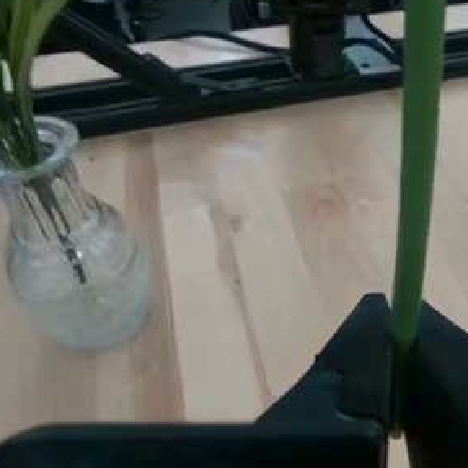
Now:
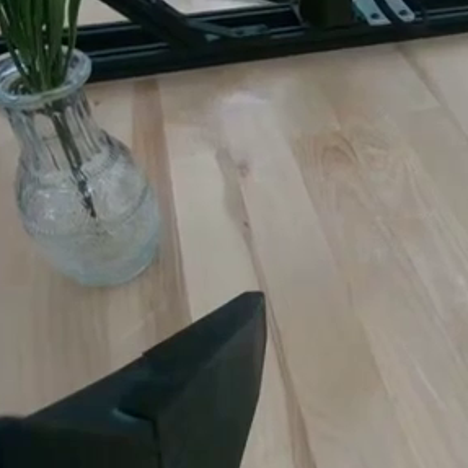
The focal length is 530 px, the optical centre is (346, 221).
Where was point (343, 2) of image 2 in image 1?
[333, 54]
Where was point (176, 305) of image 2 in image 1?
[167, 367]
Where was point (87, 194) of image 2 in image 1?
[75, 261]
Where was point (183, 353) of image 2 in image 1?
on the gripper
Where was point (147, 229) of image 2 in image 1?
[137, 291]
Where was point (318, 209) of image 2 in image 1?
[310, 264]
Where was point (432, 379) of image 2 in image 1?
hidden
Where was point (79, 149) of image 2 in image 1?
[66, 217]
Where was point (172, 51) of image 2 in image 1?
[166, 105]
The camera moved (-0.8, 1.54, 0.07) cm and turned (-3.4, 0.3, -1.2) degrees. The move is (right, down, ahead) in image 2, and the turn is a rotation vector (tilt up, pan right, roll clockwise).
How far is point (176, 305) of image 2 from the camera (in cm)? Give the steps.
In image 1: (167, 367)
Lens distortion: small
Without the rotation = (167, 367) rotated by (3.4, -0.3, 1.2) degrees = (164, 330)
Parallax in y = 330 - 305 = 25 px
Pixels from centre = 330 - 221 = 109 px
Depth = (focal length * move down - pixels from centre * move ahead) / parallax = (530 * 1.54 - 109 * 0.07) / 25 = (816.2 - 7.63) / 25 = 808.57 / 25 = 32.3 cm
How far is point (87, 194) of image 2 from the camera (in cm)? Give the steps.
In image 1: (75, 261)
Lens distortion: small
Without the rotation = (75, 261) rotated by (3.4, -0.3, 1.2) degrees = (72, 224)
Parallax in y = 224 - 194 = 30 px
Pixels from centre = 224 - 221 = 3 px
Depth = (focal length * move down - pixels from centre * move ahead) / parallax = (530 * 1.54 - 3 * 0.07) / 30 = (816.2 - 0.21) / 30 = 815.99 / 30 = 27.2 cm
